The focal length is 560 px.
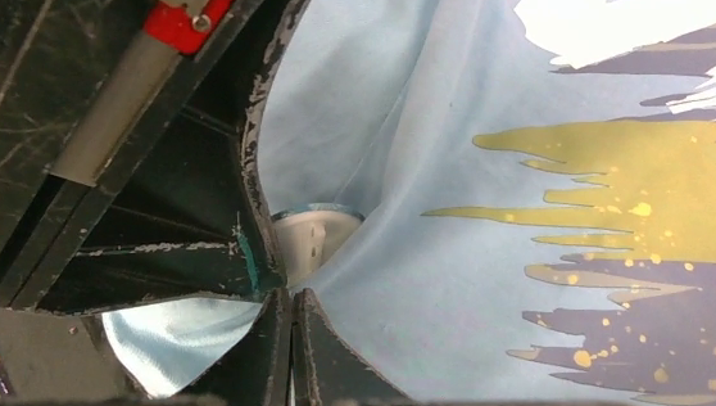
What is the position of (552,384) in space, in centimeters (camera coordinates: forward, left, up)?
(17.7, -6.0, -5.7)

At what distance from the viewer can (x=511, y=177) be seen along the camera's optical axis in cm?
19.2

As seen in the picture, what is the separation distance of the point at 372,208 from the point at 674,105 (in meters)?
0.102

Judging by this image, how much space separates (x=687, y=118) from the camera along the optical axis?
0.626 ft

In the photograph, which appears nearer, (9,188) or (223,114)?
(9,188)

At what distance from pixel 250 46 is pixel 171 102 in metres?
0.019

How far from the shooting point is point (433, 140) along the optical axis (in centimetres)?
19.0

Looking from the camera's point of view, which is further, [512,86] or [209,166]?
[512,86]

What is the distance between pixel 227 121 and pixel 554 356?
0.129 m

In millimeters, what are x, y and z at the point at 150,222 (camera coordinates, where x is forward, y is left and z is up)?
(124, 48, -5)

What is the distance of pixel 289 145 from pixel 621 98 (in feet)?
0.367

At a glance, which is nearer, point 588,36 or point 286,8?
point 286,8

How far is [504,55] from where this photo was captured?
20.0 cm

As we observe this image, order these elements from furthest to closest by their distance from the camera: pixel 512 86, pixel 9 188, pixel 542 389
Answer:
pixel 512 86 → pixel 542 389 → pixel 9 188

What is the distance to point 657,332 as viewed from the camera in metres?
0.177

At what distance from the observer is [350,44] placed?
206mm

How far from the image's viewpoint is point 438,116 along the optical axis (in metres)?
0.191

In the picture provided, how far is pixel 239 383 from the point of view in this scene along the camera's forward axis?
0.264 ft

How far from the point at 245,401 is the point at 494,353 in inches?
4.84

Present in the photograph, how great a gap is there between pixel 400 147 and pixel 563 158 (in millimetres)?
53

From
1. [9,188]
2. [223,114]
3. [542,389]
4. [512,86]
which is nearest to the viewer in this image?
[9,188]

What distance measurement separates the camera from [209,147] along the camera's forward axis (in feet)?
0.376

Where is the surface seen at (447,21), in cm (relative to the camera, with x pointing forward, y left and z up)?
(19.9, -3.0, 6.2)
